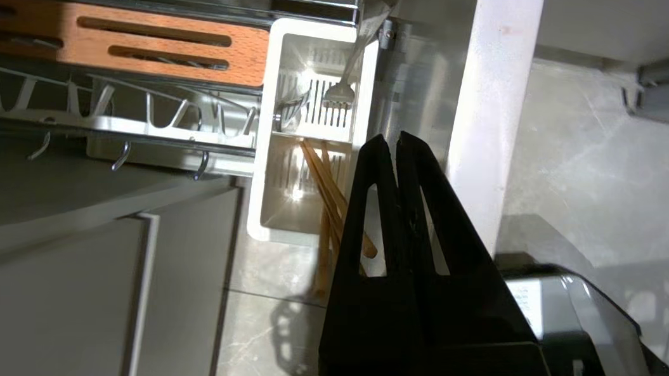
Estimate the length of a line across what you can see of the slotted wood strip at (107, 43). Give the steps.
True size ≈ 4.8 cm
Edges: (105, 68), (112, 7)
Size in pixels = √((112 - 105)² + (68 - 7)²) = 61 px
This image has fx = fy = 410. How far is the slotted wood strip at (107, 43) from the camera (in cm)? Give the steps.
Distance = focal length · true size / size in pixels = 410 · 4.8 / 61 = 32.3 cm
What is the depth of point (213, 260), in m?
0.715
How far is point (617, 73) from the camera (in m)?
0.863
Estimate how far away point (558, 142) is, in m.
0.872
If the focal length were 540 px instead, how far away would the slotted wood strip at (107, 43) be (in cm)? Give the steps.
Distance = focal length · true size / size in pixels = 540 · 4.8 / 61 = 42.5 cm
